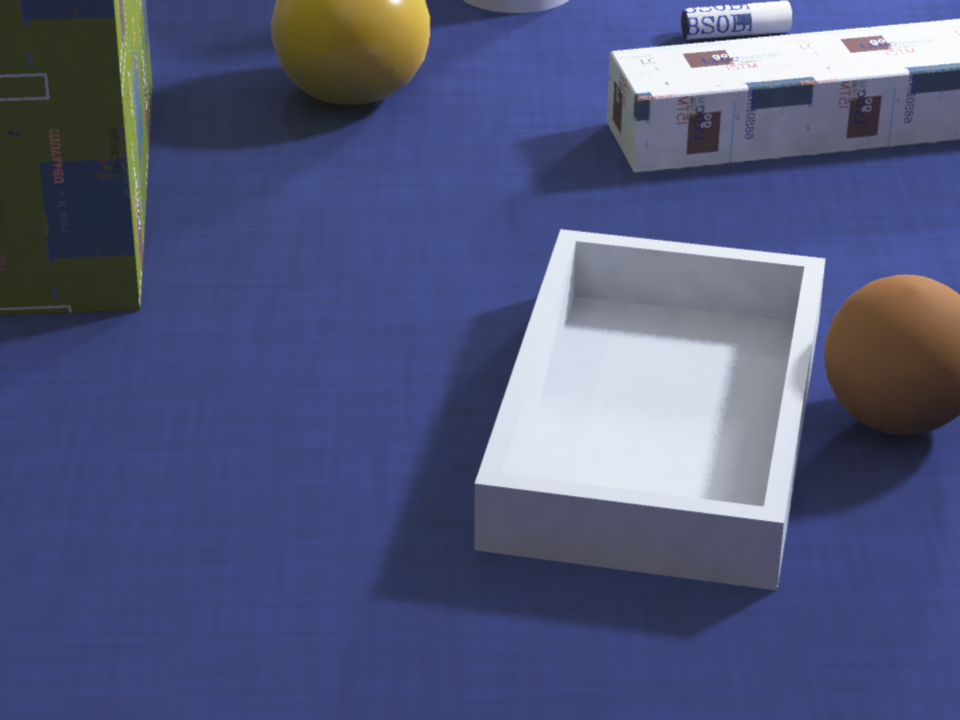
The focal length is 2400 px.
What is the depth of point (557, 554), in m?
0.798
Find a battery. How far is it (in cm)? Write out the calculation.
Pixel: (736, 20)
Opposite edges: (681, 24), (791, 16)
Size in the image = sqrt((791 - 681)**2 + (24 - 16)**2) = 110 px
Real size ~ 5.2 cm
Distance = focal length * real size / size in the image = 2400 * 5.2 / 110 = 113.5 cm
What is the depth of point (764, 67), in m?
1.020
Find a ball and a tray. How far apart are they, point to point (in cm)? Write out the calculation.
Ball: pixel (897, 355), depth ~ 82.5 cm
Tray: pixel (655, 411), depth ~ 86.6 cm
Gap in the image plane ~ 8.2 cm
Depth gap = 86.6 - 82.5 = 4.1 cm
Straight-line distance = sqrt(gap in the image plane**2 + depth gap**2) = sqrt(8.2**2 + 4.1**2) = 9.2 cm
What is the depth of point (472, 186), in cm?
100.6
